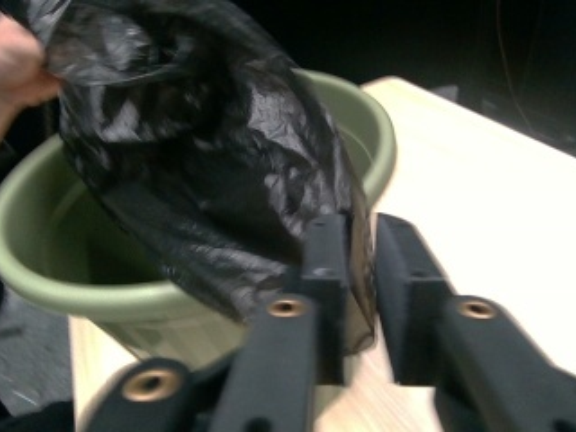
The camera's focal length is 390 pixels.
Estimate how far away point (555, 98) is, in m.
1.521
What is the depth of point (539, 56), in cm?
147.3
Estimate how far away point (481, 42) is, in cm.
149.9
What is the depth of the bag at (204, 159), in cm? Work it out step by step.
True span ≈ 8.7 cm
Edges: (120, 223), (305, 85)
Span in pixels = sqrt((305 - 120)^2 + (223 - 85)^2) = 231 px
Depth = focal length * true span / span in pixels = 390 * 8.7 / 231 = 14.7 cm
